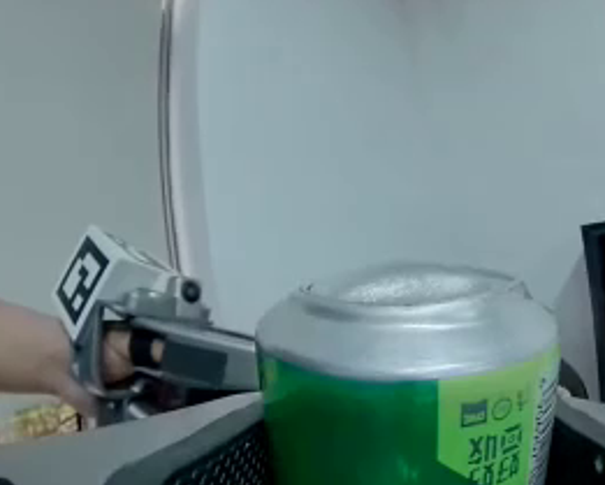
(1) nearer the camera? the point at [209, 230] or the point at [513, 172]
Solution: The point at [209, 230].
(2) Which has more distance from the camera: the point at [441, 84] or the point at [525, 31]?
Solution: The point at [441, 84].
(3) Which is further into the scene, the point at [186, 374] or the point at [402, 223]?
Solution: The point at [402, 223].
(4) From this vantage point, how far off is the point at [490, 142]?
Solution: 47.6 inches.
